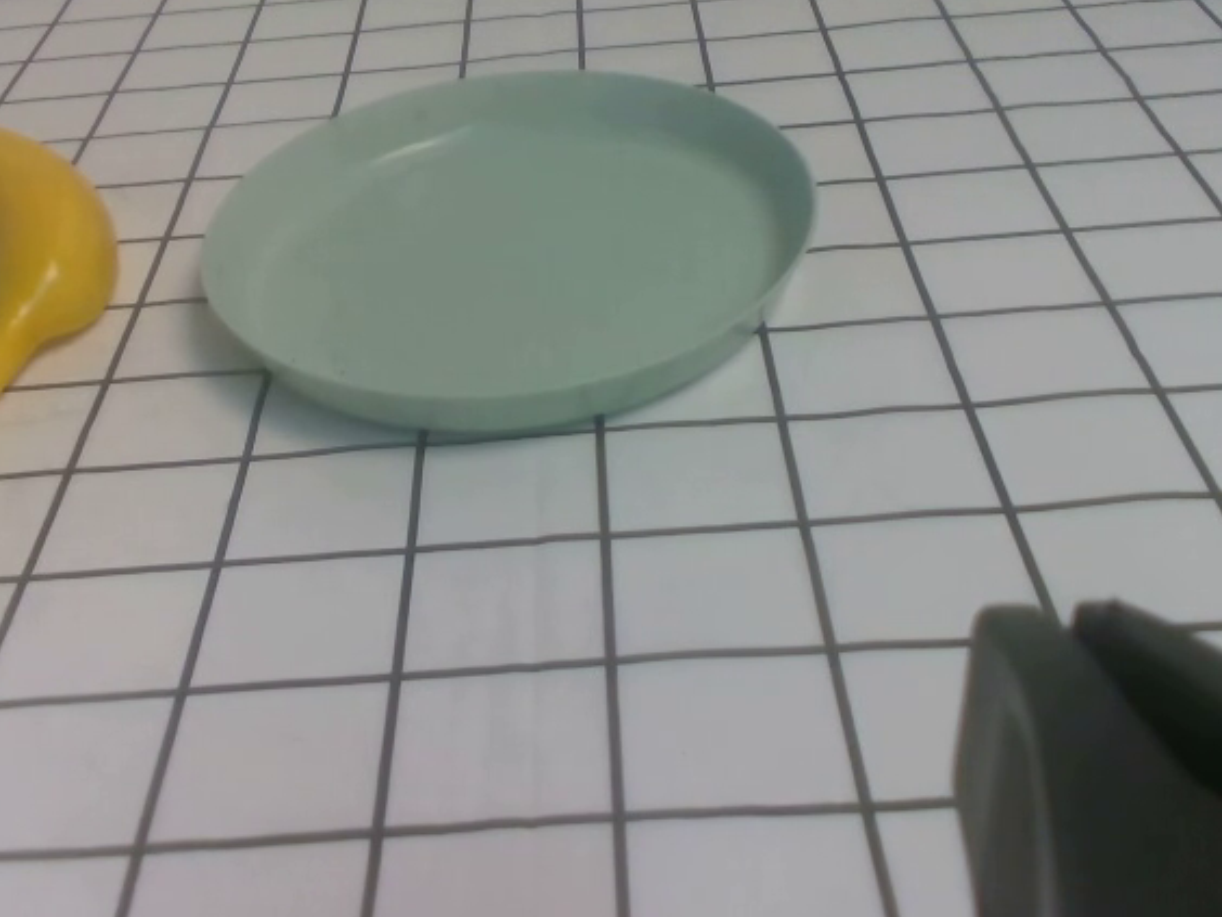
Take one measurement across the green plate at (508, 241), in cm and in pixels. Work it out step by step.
Real size ≈ 18.4 cm
Opposite edges: (206, 293), (816, 213)
Apparent size = √((816 - 206)² + (293 - 213)²) = 615 px
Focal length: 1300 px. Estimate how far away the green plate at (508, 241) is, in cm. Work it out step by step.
Distance from the camera = focal length × real size / apparent size = 1300 × 18.4 / 615 = 38.9 cm
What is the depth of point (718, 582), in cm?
30.2
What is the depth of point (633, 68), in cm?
53.5
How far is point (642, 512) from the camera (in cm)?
32.3
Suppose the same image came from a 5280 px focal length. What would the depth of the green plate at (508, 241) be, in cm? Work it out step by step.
Distance from the camera = focal length × real size / apparent size = 5280 × 18.4 / 615 = 158.0 cm
